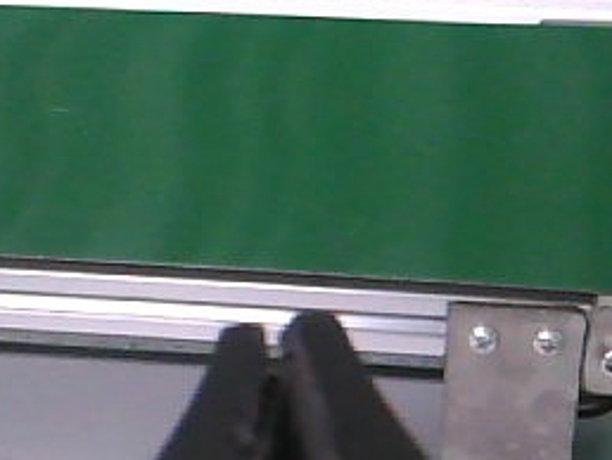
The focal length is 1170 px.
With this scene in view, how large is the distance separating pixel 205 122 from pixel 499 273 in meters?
0.109

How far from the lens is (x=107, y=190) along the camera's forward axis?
0.329 m

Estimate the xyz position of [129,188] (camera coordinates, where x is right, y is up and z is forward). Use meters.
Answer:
(-0.050, 0.012, 0.330)

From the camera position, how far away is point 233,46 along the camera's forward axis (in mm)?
399

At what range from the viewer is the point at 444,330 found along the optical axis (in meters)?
0.301

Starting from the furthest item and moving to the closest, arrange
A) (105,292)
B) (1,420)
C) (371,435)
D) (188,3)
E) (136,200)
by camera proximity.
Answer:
(188,3)
(1,420)
(136,200)
(105,292)
(371,435)

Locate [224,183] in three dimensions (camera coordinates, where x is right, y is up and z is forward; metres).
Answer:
(-0.023, 0.013, 0.332)

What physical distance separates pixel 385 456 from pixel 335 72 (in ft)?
0.995

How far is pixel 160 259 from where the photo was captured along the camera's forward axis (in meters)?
0.304

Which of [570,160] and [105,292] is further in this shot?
[570,160]

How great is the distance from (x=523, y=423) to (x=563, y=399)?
1.3 centimetres

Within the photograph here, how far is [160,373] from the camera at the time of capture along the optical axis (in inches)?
14.74

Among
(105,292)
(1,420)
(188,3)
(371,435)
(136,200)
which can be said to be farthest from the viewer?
(188,3)

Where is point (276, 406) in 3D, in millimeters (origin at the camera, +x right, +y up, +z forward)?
(-2, -14, 96)

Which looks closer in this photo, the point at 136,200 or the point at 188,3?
the point at 136,200

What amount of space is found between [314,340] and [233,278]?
19.1 centimetres

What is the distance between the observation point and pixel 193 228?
0.315m

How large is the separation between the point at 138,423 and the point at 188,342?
0.057 metres

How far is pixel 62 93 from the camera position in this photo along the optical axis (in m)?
0.374

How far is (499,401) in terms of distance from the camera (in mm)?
309

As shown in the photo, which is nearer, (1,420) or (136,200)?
(136,200)

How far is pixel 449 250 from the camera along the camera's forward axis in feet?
1.009

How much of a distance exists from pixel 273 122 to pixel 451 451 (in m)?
0.110
